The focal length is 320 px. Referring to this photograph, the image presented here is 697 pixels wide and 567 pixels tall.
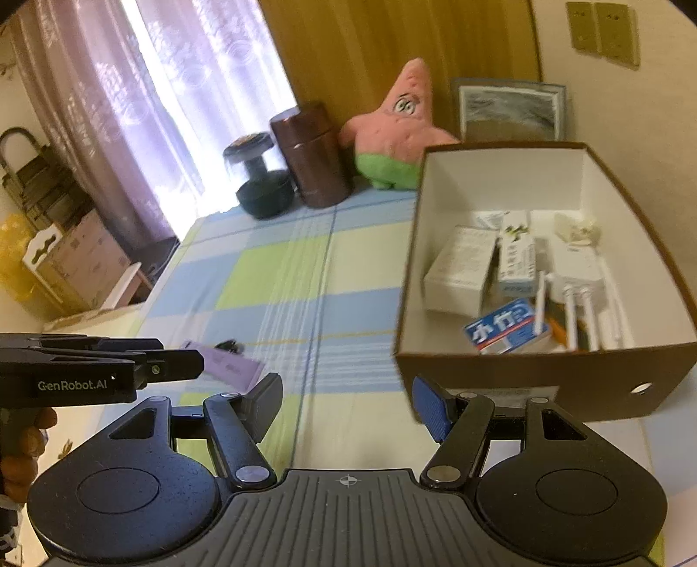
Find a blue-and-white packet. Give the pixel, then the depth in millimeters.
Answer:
(505, 325), 288 millimeters

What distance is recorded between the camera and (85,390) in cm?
10.3

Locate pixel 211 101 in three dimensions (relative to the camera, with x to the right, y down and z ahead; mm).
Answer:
(-657, -974, 1267)

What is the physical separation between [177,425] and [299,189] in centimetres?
59.7

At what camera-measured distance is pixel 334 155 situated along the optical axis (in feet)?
1.850

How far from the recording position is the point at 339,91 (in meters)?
0.537

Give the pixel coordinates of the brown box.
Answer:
(544,384)

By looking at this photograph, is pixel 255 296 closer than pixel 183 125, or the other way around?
pixel 255 296

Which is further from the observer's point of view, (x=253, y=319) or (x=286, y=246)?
(x=286, y=246)

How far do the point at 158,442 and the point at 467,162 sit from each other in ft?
1.558

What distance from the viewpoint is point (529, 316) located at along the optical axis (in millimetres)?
286

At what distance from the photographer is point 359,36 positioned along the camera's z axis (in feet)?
1.491

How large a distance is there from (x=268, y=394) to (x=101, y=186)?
2.277 meters

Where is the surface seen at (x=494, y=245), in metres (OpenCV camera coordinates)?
(0.172, -0.066, 0.351)

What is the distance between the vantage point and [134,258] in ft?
5.914

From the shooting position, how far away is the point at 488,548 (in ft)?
0.120

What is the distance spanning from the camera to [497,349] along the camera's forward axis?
275mm

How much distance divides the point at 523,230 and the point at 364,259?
22.7cm

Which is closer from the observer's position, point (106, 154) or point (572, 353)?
point (572, 353)
